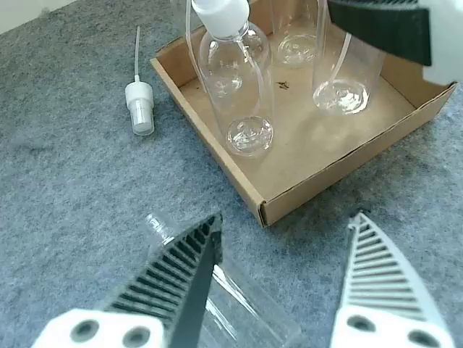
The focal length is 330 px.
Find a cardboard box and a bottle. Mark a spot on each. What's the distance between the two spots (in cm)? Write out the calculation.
Cardboard box: pixel (319, 146), depth ~ 23.7 cm
Bottle: pixel (235, 57), depth ~ 17.0 cm
Difference across the image ~ 7.4 cm
Depth difference = 23.7 - 17.0 = 6.7 cm
Straight-line distance = sqrt(difference across the image**2 + depth difference**2) = sqrt(7.4**2 + 6.7**2) = 10.0 cm
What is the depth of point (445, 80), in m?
0.122
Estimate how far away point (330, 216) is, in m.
0.214
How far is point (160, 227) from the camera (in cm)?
22.9
